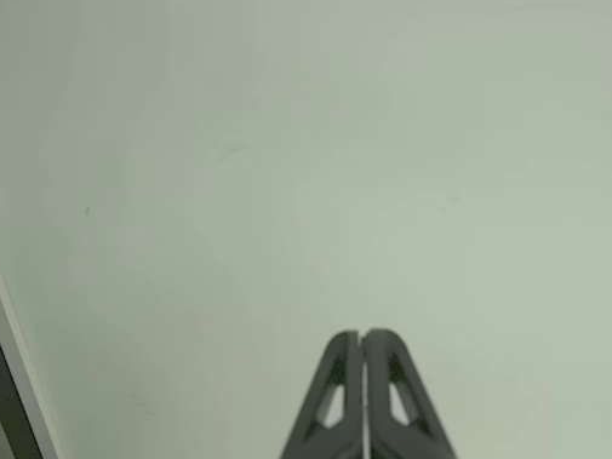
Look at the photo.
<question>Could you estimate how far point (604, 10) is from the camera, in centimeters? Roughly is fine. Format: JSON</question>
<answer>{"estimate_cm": 56}</answer>
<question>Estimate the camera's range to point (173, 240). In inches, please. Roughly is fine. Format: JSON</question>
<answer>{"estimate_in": 27}</answer>
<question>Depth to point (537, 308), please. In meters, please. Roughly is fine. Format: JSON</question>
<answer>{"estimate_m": 0.69}</answer>
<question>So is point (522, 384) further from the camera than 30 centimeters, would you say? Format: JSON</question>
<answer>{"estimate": true}</answer>
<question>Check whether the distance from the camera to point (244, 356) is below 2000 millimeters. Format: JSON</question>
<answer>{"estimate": true}</answer>
